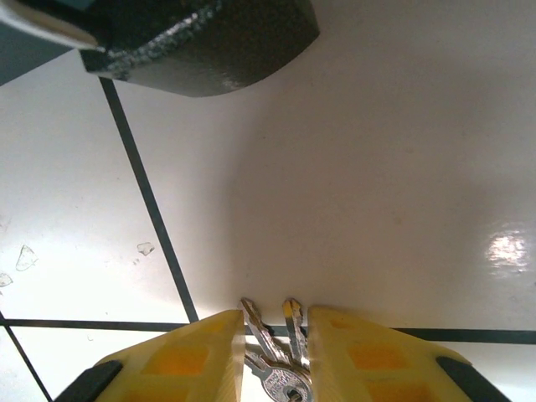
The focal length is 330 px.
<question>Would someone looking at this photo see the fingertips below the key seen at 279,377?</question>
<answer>no</answer>
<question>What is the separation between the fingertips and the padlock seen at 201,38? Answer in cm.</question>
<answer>7.5</answer>
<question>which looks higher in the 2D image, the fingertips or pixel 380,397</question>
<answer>the fingertips</answer>
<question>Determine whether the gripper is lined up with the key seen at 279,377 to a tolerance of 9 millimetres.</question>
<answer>no</answer>
